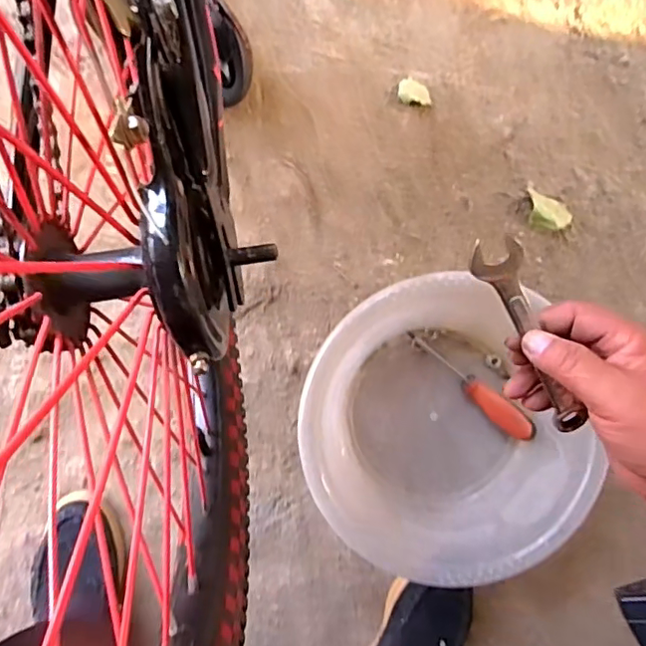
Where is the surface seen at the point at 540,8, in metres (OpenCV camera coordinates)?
(0.281, -0.404, 0.751)

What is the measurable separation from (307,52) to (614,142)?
422 mm

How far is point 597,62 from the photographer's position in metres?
0.757

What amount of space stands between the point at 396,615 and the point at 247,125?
2.103ft

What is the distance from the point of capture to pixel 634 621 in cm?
27.5

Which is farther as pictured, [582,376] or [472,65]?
[472,65]

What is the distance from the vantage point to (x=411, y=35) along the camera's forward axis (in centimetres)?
74.0

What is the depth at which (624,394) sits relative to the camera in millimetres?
289

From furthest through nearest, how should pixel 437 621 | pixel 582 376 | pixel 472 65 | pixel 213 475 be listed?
pixel 472 65 > pixel 437 621 > pixel 213 475 > pixel 582 376

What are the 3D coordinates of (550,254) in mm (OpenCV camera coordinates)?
(296, -87, 740)

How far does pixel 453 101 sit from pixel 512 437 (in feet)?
1.454

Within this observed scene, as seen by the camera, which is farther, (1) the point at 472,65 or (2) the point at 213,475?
(1) the point at 472,65

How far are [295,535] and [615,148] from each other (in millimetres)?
662

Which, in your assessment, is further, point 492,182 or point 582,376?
point 492,182

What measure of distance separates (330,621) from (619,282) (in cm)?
59.4

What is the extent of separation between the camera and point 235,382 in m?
0.492

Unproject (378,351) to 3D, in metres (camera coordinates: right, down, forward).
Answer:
(0.071, 0.040, 0.723)

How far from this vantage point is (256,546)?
2.339 feet

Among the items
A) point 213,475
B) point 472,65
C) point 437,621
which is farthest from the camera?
point 472,65

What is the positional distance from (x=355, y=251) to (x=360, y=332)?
14.7 centimetres

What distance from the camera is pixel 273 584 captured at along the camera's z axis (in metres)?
0.714

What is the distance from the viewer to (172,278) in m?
0.237

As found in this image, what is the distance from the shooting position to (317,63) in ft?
2.402
